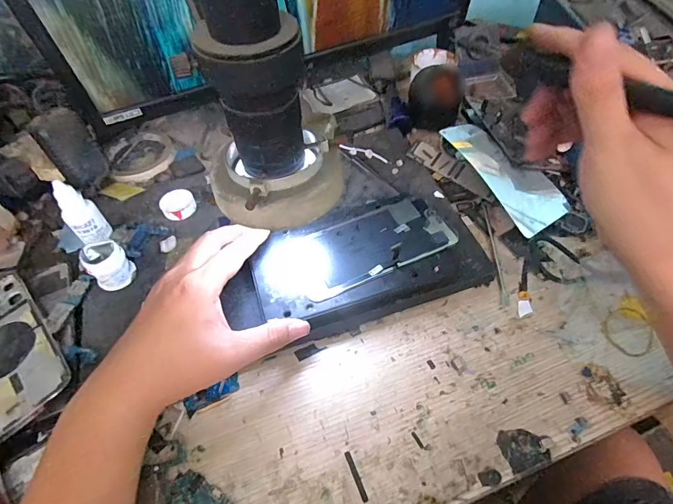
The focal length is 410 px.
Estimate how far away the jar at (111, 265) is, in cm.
37.8
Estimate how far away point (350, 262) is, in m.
0.378
